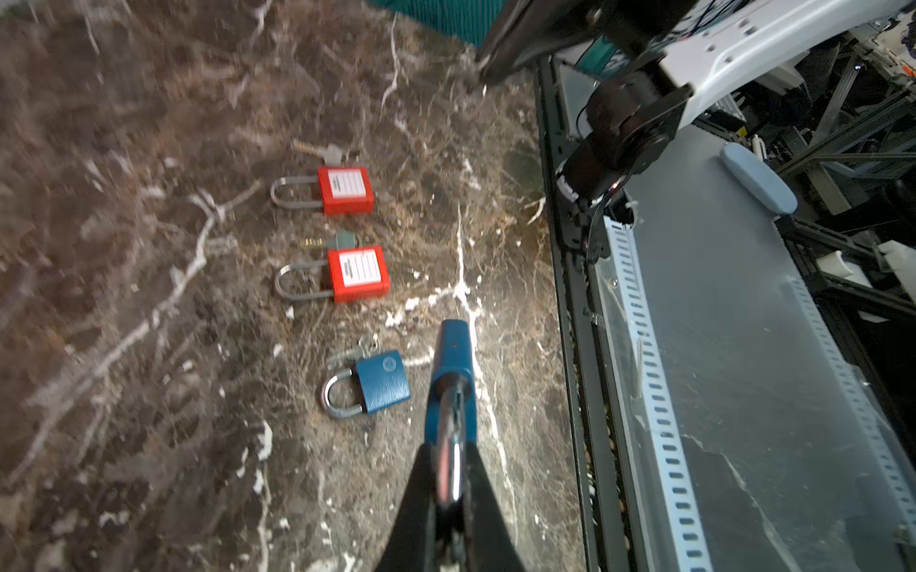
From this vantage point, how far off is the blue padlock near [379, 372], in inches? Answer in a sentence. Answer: The camera is separated from the blue padlock near [379, 372] by 9.6 inches.
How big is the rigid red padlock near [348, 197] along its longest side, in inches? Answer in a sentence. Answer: The object referred to as the rigid red padlock near [348, 197] is roughly 3.6 inches long.
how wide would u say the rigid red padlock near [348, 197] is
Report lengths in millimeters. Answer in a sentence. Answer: The span of the rigid red padlock near [348, 197] from edge to edge is 38 millimeters.
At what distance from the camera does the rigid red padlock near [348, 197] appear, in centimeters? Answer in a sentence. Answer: Looking through the camera, the rigid red padlock near [348, 197] is about 29.6 centimeters away.
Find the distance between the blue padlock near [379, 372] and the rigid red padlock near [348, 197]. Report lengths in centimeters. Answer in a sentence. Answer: Measured in 3D, the distance from the blue padlock near [379, 372] to the rigid red padlock near [348, 197] is 15.1 centimeters.
